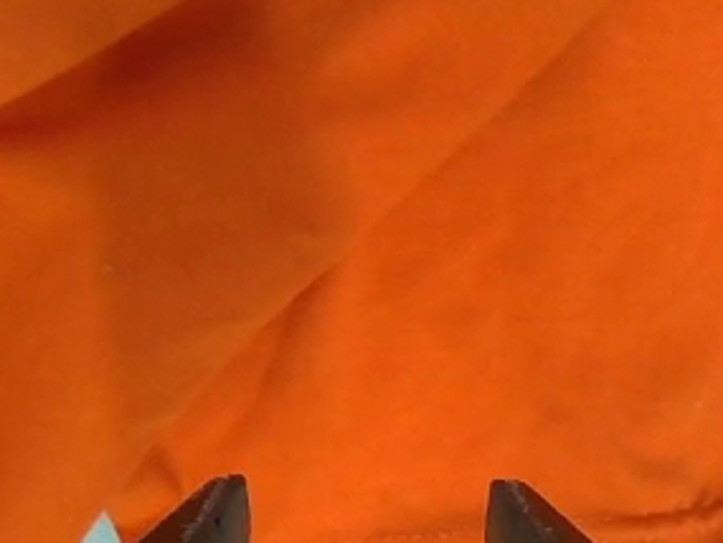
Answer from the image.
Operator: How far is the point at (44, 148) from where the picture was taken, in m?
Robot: 0.201 m
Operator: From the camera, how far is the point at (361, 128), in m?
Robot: 0.203 m
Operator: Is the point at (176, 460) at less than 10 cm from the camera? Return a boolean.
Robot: False
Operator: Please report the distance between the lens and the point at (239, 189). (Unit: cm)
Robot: 20.6 cm
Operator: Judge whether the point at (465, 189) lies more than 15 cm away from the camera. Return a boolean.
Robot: True
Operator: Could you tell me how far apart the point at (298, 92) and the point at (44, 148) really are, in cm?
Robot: 5.2 cm
